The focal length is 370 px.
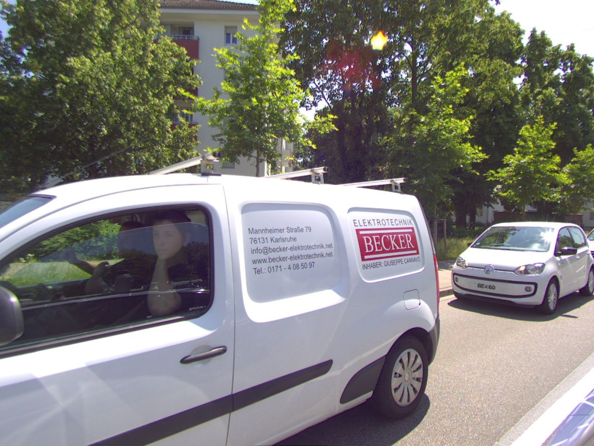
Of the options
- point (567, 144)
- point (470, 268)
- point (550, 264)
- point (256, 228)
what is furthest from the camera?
point (567, 144)

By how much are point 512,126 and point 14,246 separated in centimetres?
2768

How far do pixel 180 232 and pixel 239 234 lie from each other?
31 centimetres

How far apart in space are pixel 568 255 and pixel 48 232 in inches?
299

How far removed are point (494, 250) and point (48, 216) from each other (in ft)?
22.7

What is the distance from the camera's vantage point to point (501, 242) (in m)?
7.88

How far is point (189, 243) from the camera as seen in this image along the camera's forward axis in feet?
6.60

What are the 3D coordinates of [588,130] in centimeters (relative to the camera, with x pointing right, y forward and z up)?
(2605, 3288, 797)

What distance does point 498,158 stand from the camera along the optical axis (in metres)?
24.3

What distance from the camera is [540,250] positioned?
6240 millimetres

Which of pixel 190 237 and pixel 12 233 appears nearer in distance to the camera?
pixel 12 233

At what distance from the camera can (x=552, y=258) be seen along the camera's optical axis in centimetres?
608

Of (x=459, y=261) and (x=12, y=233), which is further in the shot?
(x=459, y=261)

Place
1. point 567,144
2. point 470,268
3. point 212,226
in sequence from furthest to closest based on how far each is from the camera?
1. point 567,144
2. point 470,268
3. point 212,226

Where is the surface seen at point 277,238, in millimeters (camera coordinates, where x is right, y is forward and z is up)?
(-116, 2179, -86)

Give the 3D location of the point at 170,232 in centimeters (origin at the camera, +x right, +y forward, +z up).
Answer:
(-67, 197, -5)

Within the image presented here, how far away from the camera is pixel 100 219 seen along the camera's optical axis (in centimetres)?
166

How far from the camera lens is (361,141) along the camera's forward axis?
1539cm

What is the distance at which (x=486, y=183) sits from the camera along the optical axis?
80.2 ft

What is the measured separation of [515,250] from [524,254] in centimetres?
19

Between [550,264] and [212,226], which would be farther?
[550,264]

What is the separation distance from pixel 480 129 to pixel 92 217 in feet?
88.7

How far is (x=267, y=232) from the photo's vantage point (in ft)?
6.98
